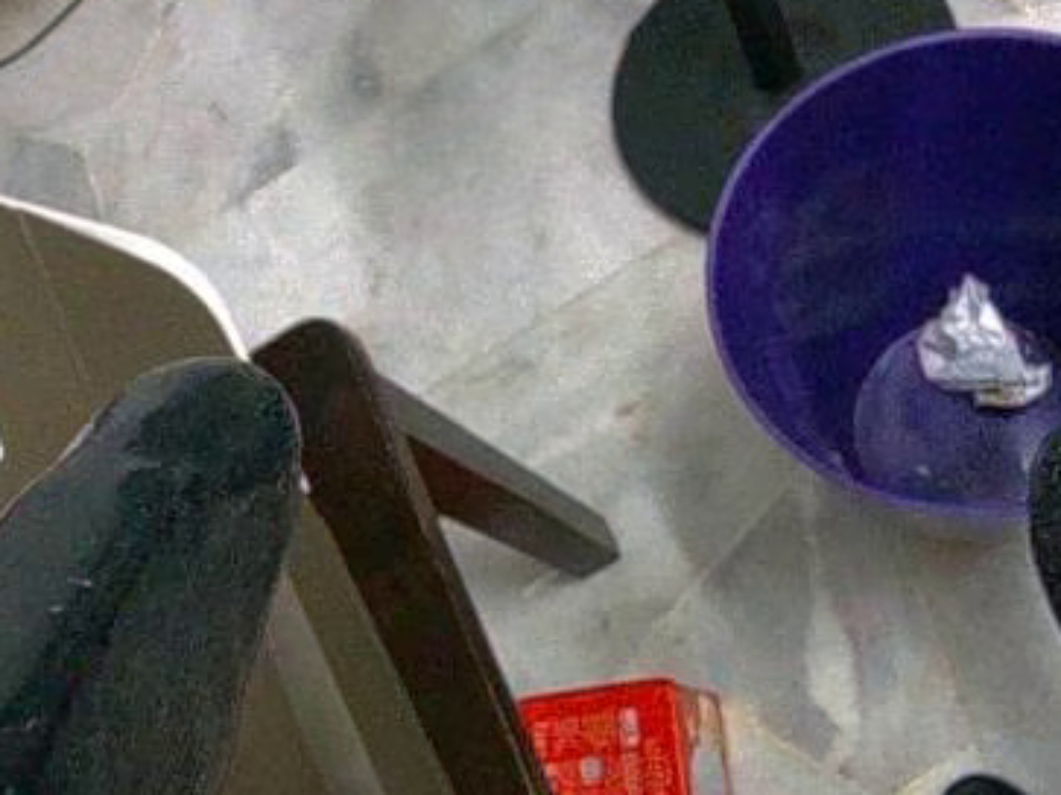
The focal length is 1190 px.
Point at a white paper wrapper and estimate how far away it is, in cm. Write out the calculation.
Location: (968, 346)
Opposite edges: (941, 314), (1017, 407)
Span in pixels = √((1017 - 941)² + (407 - 314)²) = 120 px
Physical span ≈ 8.5 cm
Distance from the camera = focal length · physical span / span in pixels = 1190 · 8.5 / 120 = 84.3 cm
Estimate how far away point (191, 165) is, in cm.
115.9
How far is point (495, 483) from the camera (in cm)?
71.2
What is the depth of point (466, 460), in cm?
67.9
